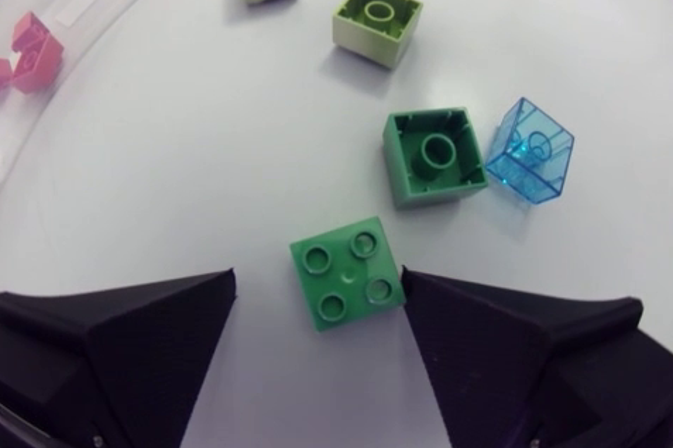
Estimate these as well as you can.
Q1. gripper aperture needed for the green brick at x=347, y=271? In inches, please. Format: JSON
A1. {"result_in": 1.2}

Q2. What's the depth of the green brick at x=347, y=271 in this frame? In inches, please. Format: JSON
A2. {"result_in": 4.0}

